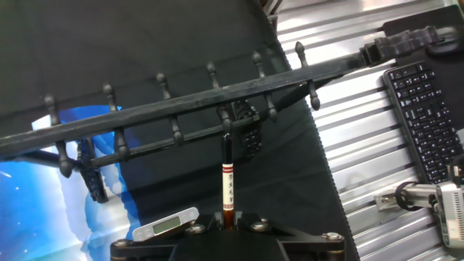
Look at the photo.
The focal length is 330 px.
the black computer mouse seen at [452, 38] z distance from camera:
681 mm
